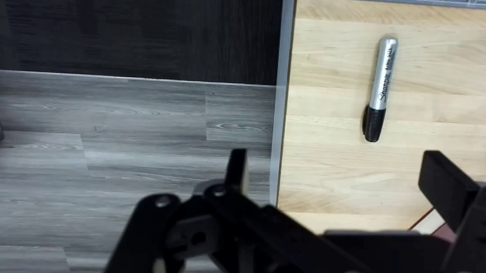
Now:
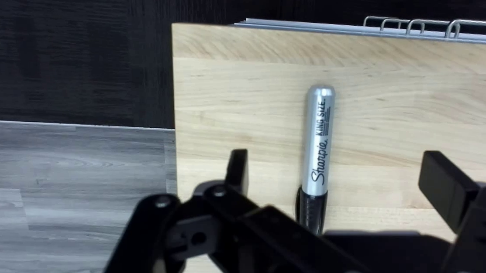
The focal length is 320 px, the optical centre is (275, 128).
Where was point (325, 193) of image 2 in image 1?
[384, 109]
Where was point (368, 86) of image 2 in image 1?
[418, 38]
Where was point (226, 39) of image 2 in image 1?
[330, 6]
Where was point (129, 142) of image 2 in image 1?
[174, 94]
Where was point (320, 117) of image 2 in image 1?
[388, 58]
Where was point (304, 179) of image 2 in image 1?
[372, 99]
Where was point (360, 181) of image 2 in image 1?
[406, 103]
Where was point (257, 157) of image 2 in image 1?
[341, 85]
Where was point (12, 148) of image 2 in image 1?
[73, 98]
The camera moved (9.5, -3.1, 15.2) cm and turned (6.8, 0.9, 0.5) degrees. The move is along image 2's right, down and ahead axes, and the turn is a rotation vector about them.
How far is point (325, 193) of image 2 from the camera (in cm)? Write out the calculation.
Same point in image 1: (384, 109)
Lens distortion: small
Without the rotation = (384, 109) rotated by (-6.8, -0.9, -0.5) degrees = (378, 146)
Shift in x = 378 - 325 = 53 px
Pixels from centre = 378 - 275 = 103 px
Depth = (focal length · move right - pixels from centre · move ahead) / shift = (320 · 9.5 - 103 · 15.2) / 53 = (3040 - 1565.6) / 53 = 1474.4 / 53 = 27.8 cm
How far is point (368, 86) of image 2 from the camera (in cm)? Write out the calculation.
Same point in image 1: (418, 38)
Lens distortion: small
Without the rotation = (418, 38) rotated by (-6.8, -0.9, -0.5) degrees = (408, 77)
Shift in x = 408 - 368 = 40 px
Pixels from centre = 408 - 275 = 133 px
Depth = (focal length · move right - pixels from centre · move ahead) / shift = (320 · 9.5 - 133 · 15.2) / 40 = (3040 - 2021.6) / 40 = 1018.4 / 40 = 25.5 cm
